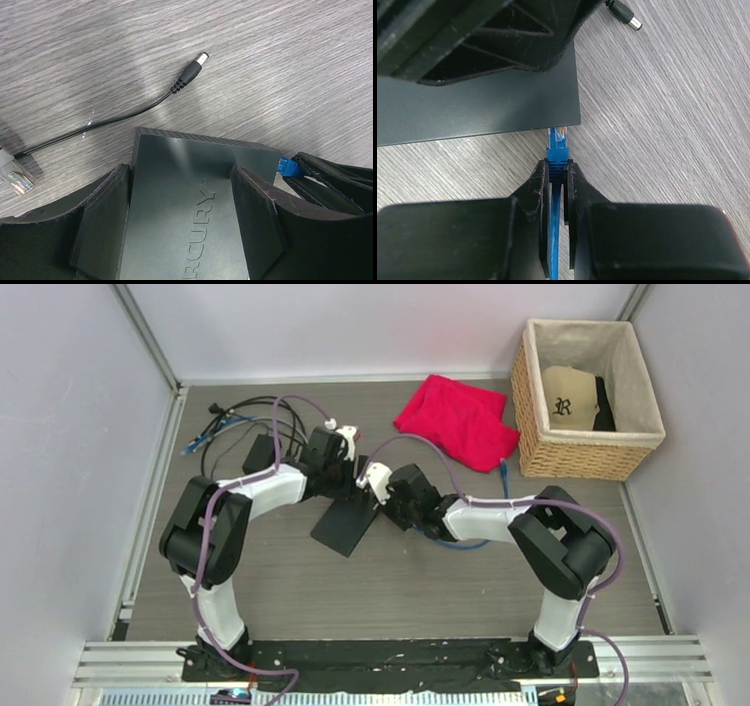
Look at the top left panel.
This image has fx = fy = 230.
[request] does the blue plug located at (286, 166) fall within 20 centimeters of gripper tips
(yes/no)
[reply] yes
